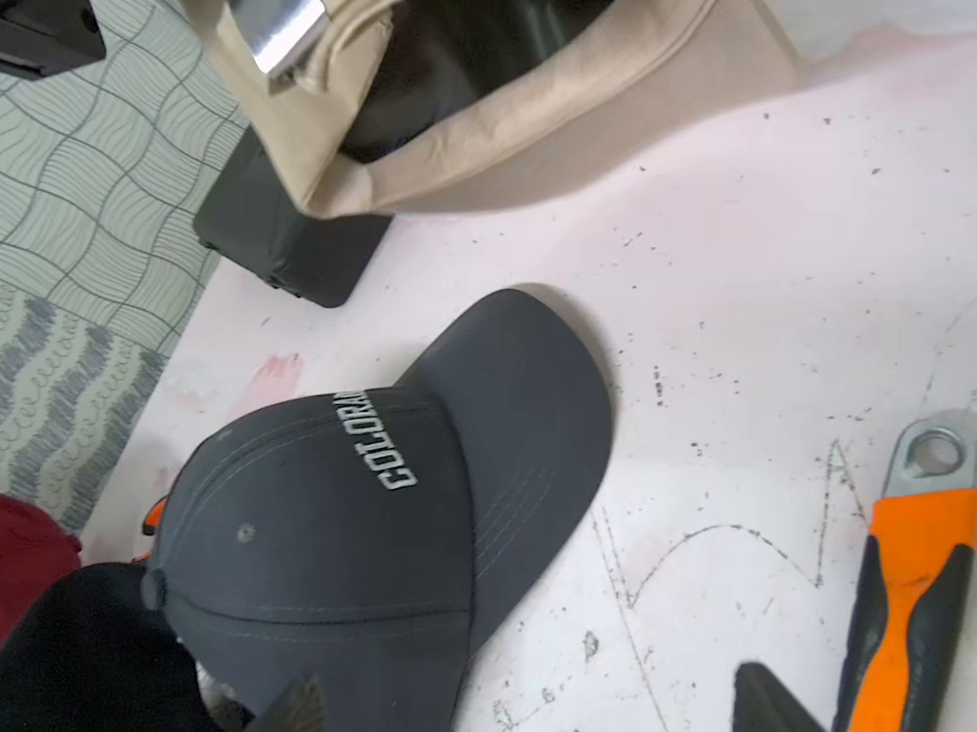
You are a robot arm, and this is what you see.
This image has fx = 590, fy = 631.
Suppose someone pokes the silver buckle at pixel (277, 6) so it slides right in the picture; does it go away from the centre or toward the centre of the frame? Toward the centre
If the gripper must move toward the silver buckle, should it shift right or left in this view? Left
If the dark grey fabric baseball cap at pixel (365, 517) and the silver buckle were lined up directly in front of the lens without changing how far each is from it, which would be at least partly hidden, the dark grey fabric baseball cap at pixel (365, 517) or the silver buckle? The dark grey fabric baseball cap
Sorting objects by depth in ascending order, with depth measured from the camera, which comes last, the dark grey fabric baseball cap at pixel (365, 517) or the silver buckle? The dark grey fabric baseball cap
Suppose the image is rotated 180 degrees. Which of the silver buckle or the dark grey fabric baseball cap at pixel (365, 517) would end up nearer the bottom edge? The silver buckle
